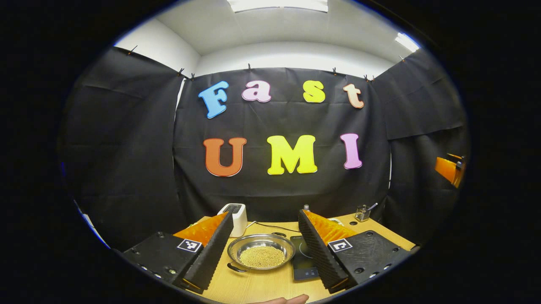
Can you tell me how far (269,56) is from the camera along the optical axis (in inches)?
47.80

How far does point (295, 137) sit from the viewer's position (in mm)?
945

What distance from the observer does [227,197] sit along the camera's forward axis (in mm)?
865

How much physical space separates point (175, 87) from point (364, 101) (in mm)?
1712

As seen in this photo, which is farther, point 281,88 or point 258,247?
point 281,88

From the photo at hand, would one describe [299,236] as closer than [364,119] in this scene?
Yes

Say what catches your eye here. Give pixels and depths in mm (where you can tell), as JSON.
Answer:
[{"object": "cooktop", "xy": [302, 264]}, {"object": "table", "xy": [253, 285]}, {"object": "pot", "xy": [260, 254], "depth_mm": 423}]

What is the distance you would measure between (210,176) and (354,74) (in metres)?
1.898

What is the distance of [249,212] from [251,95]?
3.259 ft

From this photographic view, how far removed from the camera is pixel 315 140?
937 mm

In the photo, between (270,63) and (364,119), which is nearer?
(364,119)

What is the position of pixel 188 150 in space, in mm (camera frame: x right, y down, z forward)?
(-616, -39, 892)

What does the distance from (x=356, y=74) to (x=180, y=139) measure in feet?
6.517

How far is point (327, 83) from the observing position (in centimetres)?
100.0

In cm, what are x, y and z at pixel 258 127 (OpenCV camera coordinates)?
(-8.0, -22.2, 94.3)

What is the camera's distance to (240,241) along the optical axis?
1.485 ft

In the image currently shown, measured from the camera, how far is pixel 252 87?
980mm

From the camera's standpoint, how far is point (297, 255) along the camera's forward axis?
0.367 meters
